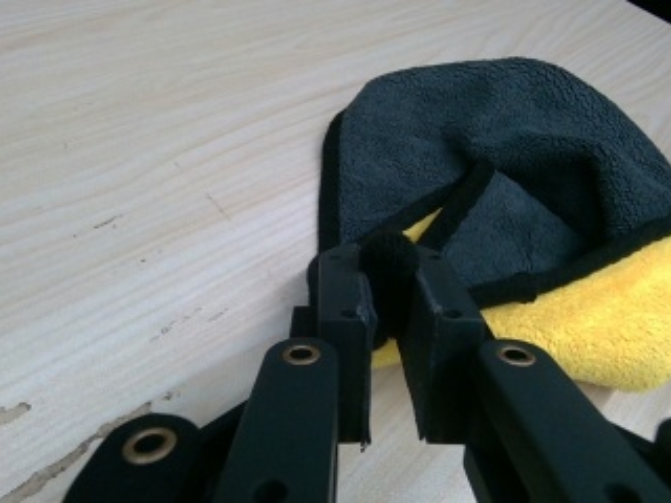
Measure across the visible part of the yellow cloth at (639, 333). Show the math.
Physical size ≈ 5.1 cm
Opposite edges: (611, 264), (660, 385)
Size in the image = √((660 - 611)² + (385 - 264)²) = 131 px
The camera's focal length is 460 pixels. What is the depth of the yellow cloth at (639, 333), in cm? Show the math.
Distance = focal length × physical size / size in the image = 460 × 5.1 / 131 = 17.9 cm
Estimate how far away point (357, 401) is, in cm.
8.1
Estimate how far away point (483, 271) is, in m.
0.203
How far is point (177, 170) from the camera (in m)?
0.221
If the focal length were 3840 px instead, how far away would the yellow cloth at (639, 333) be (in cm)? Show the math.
Distance = focal length × physical size / size in the image = 3840 × 5.1 / 131 = 149.5 cm
